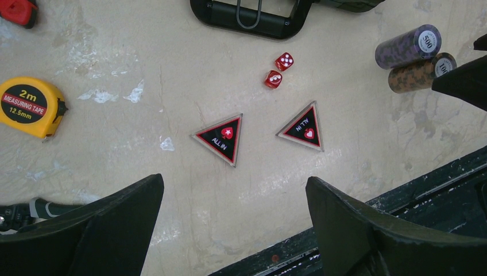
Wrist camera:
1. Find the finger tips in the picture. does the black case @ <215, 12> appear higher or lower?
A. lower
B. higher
B. higher
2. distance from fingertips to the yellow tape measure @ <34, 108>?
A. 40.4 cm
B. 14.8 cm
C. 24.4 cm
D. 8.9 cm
C. 24.4 cm
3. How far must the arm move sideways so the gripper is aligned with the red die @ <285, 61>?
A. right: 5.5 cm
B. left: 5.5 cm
A. right: 5.5 cm
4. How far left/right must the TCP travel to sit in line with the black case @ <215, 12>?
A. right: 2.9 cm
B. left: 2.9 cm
B. left: 2.9 cm
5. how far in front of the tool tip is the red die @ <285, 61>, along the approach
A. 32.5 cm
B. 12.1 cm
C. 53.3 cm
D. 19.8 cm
D. 19.8 cm
